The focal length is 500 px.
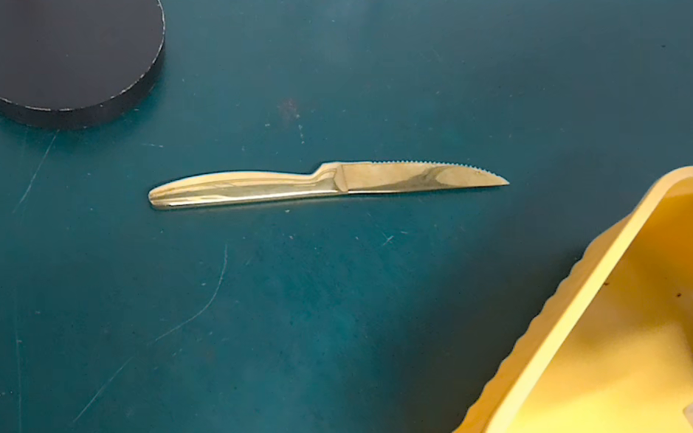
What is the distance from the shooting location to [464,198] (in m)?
0.319

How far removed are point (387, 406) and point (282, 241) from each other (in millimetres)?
95

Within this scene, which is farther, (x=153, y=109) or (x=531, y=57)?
(x=531, y=57)

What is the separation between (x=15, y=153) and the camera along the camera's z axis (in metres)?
0.242

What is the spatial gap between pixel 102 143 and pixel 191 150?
50 mm

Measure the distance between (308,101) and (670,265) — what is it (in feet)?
0.758

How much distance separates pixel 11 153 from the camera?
0.792 ft

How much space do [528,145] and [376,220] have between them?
0.125 m

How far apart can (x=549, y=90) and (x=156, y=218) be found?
285mm

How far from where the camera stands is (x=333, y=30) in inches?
13.61

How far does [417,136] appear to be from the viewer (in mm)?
329

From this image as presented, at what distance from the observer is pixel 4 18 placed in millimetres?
253

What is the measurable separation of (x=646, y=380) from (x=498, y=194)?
121 millimetres

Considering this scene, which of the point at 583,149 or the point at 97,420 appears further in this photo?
the point at 583,149

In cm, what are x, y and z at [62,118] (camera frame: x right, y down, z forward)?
(-15.5, -5.1, 24.8)

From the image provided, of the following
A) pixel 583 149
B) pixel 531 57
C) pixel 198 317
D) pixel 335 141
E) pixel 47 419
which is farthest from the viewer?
pixel 531 57

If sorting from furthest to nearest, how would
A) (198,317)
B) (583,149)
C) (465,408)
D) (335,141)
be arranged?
(583,149)
(335,141)
(465,408)
(198,317)

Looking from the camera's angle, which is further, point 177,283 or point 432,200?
point 432,200

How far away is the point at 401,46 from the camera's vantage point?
35.8cm

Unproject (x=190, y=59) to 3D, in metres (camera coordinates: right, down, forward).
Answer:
(-0.099, -0.093, 0.301)

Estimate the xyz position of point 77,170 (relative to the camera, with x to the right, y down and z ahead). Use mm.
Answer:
(-147, -24, 249)

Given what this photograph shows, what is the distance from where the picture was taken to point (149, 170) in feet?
0.862

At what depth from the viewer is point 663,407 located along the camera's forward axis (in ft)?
0.978
